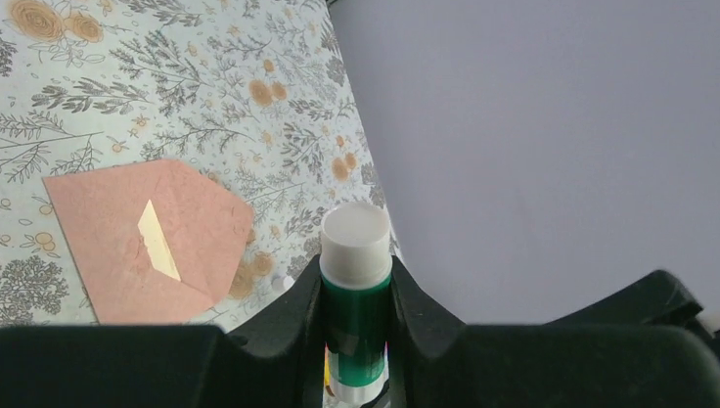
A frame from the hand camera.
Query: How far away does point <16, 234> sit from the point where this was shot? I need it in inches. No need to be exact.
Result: 13 inches
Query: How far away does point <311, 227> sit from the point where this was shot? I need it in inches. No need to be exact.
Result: 24 inches
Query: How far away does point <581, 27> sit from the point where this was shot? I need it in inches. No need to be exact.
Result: 26 inches
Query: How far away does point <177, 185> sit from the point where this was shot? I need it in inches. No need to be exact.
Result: 18 inches
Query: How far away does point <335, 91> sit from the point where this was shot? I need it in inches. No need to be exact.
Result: 30 inches
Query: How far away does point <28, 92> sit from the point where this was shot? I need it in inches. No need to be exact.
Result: 14 inches
